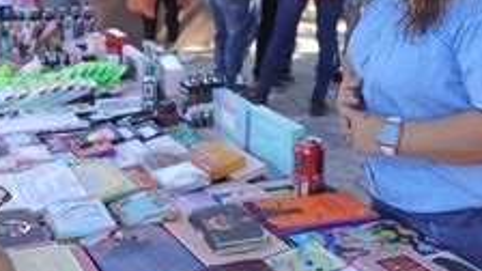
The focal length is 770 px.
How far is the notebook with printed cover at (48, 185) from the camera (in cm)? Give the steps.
Opposite edges: (18, 192), (75, 175)
Actual size ≈ 14.6 cm
Apparent size = √((75 − 18)² + (192 − 175)²) = 59 px
Distance from the camera = focal length × actual size ÷ apparent size = 770 × 14.6 ÷ 59 = 190.5 cm
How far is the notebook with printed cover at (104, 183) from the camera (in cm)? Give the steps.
Opposite edges: (70, 164), (138, 189)
Actual size ≈ 18.0 cm
Apparent size = √((138 − 70)² + (189 − 164)²) = 72 px
Distance from the camera = focal length × actual size ÷ apparent size = 770 × 18.0 ÷ 72 = 192.5 cm
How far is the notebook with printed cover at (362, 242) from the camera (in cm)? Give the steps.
Opposite edges: (292, 245), (417, 234)
Actual size ≈ 25.8 cm
Apparent size = √((417 − 292)² + (245 − 234)²) = 125 px
Distance from the camera = focal length × actual size ÷ apparent size = 770 × 25.8 ÷ 125 = 158.9 cm
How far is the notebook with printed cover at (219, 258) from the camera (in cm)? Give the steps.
Opposite edges: (163, 226), (287, 248)
Actual size ≈ 25.5 cm
Apparent size = √((287 − 163)² + (248 − 226)²) = 126 px
Distance from the camera = focal length × actual size ÷ apparent size = 770 × 25.5 ÷ 126 = 155.8 cm
